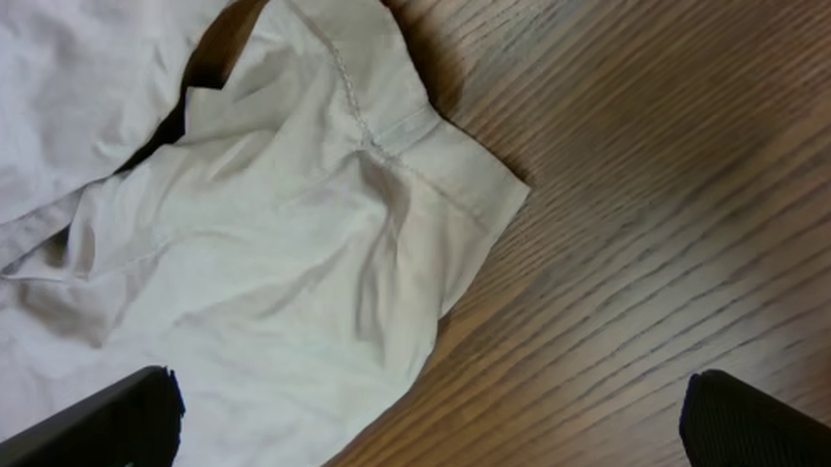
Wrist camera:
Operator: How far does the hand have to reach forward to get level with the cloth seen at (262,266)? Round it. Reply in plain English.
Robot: Ignoring sideways offset, the cloth seen at (262,266) is ahead of the fingertips along the gripper's axis by 15 centimeters.
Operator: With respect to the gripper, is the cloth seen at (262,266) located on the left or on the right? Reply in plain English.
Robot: Relative to the end effector, the cloth seen at (262,266) falls on the left.
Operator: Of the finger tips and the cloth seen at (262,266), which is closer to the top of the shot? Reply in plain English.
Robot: The cloth seen at (262,266) is closer to the top edge than the finger tips.
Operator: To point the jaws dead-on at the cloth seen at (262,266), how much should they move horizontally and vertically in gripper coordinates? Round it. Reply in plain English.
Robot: The sideways and vertical offset from the gripper's axis to the cloth seen at (262,266) is 8 centimeters left and 6 centimeters down.
